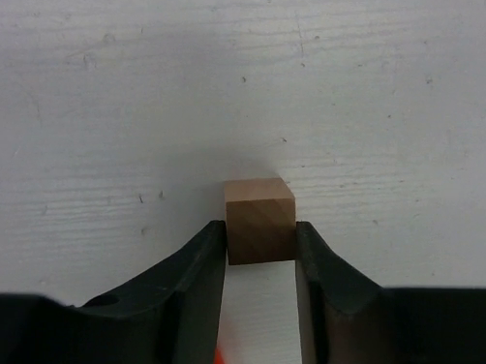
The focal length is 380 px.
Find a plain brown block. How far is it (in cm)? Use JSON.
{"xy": [259, 206], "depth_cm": 13.3}
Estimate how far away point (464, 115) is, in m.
0.160
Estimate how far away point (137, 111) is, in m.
0.136
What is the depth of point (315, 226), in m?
0.163
